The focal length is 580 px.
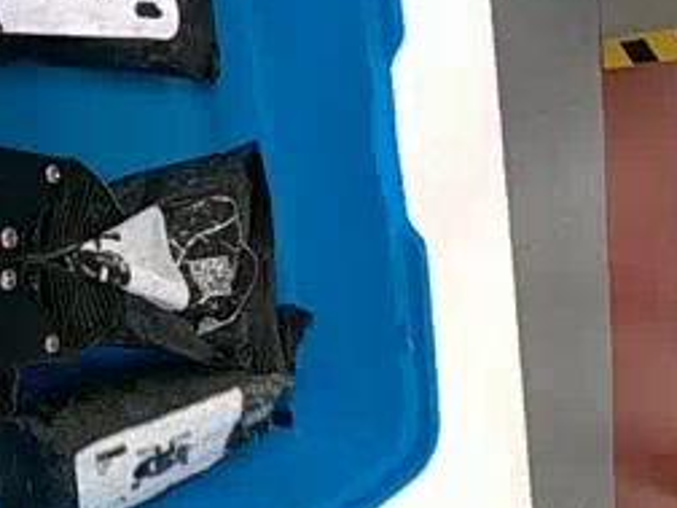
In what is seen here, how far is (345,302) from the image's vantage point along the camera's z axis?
29.2 centimetres

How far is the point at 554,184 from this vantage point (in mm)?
1982

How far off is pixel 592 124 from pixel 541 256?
1.769ft

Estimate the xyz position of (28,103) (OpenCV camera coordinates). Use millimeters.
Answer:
(-120, -58, 217)

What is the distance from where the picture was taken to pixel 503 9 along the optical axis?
1.700 m

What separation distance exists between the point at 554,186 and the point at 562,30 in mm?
501

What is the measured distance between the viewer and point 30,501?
0.194 meters

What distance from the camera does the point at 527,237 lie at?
1.901 m

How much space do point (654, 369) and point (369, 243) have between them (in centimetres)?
294.9

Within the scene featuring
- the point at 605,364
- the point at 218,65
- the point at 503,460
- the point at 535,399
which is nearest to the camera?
the point at 218,65

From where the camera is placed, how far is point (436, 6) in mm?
370

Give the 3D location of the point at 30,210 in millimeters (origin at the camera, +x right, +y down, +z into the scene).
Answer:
(-81, -11, 148)

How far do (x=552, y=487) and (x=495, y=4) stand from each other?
67.35 inches

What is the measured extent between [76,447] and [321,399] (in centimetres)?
14.9

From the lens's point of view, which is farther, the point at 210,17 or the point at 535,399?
the point at 535,399

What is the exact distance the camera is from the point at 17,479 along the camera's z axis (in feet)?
0.637

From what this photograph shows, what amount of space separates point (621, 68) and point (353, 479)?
2.411m

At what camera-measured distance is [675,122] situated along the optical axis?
266.3cm

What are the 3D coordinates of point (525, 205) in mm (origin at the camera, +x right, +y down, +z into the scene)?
(587, -153, 1874)

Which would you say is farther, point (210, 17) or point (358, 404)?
point (358, 404)

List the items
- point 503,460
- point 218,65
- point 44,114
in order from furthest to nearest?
point 503,460 → point 218,65 → point 44,114

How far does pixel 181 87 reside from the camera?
0.849 ft

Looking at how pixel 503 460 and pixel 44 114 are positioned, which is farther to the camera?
pixel 503 460
